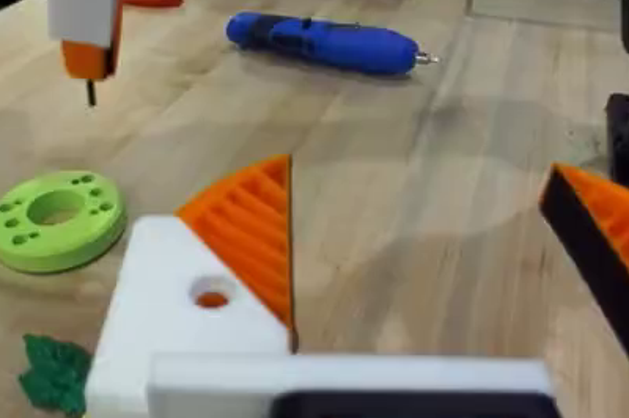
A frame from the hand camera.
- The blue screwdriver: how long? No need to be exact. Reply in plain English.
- In the real world, the longest dimension of the blue screwdriver is about 23 centimetres.
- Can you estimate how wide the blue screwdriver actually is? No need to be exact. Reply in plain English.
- The estimated width of the blue screwdriver is 4 centimetres.
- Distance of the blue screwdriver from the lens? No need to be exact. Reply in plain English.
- The distance from the camera to the blue screwdriver is 57 centimetres.
